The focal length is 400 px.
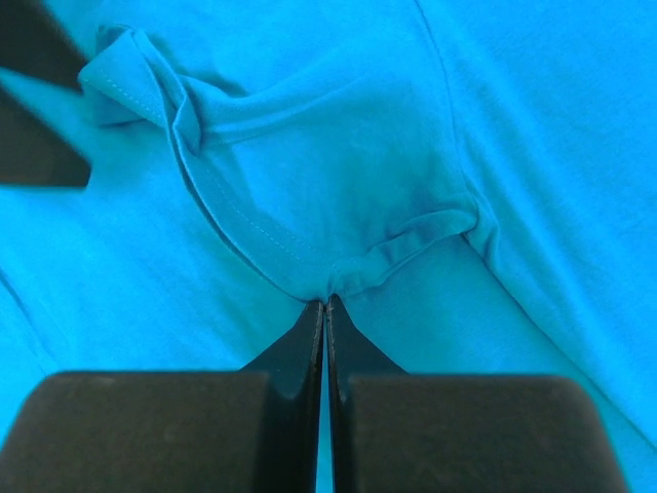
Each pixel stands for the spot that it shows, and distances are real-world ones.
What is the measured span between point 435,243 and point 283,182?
0.199 feet

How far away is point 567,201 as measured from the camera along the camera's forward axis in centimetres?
13.5

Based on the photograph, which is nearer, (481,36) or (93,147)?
(481,36)

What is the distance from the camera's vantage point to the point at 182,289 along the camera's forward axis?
0.17m

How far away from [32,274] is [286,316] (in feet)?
0.40

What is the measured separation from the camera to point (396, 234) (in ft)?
0.48

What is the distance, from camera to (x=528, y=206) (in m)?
0.14

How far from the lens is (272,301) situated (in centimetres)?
15.9

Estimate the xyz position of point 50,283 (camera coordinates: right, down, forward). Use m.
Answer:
(-0.126, 0.015, 0.181)

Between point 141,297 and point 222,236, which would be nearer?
point 222,236

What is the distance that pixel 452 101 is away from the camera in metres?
0.14

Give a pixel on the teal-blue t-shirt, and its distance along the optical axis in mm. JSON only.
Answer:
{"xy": [339, 272], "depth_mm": 148}

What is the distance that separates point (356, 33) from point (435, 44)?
2.8cm

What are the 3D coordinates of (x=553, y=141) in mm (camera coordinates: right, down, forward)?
(76, -37, 135)

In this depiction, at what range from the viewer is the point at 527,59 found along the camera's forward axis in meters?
0.14

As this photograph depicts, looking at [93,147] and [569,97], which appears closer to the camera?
[569,97]

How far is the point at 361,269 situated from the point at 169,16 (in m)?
0.13

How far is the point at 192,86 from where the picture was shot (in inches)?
5.89
